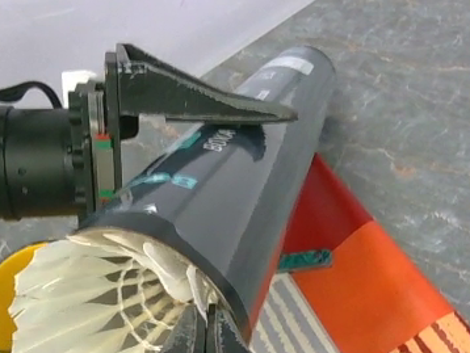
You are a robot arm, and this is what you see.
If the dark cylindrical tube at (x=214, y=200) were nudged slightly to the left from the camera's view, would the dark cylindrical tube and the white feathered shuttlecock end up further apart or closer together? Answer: closer together
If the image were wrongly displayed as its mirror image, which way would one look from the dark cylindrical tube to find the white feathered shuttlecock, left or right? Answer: right
